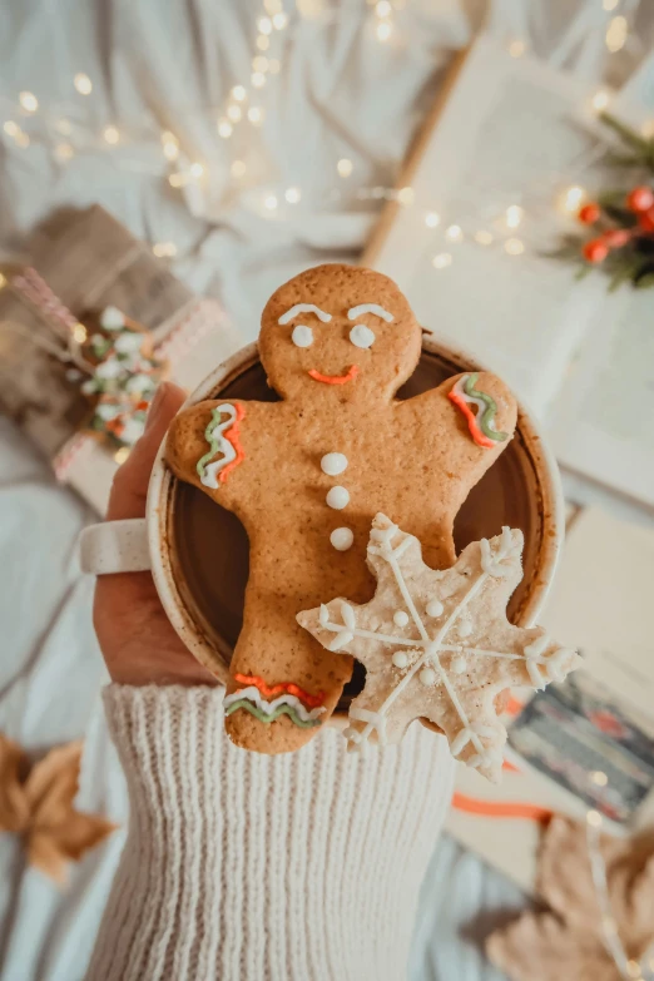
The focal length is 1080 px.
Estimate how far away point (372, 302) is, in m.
0.286
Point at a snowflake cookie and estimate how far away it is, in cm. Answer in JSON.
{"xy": [440, 644], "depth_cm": 25.9}
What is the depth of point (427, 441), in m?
0.277
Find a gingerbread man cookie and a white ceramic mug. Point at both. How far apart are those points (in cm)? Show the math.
Gingerbread man cookie: at (328, 480), depth: about 27.5 cm
White ceramic mug: at (155, 524), depth: about 29.4 cm
Gap in the image plane: about 4.8 cm
Depth gap = 29.4 - 27.5 = 1.9 cm
Straight-line distance = sqrt(gap in the image plane^2 + depth gap^2) = sqrt(4.8^2 + 1.9^2) = 5.2 cm
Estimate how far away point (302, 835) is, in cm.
34.1
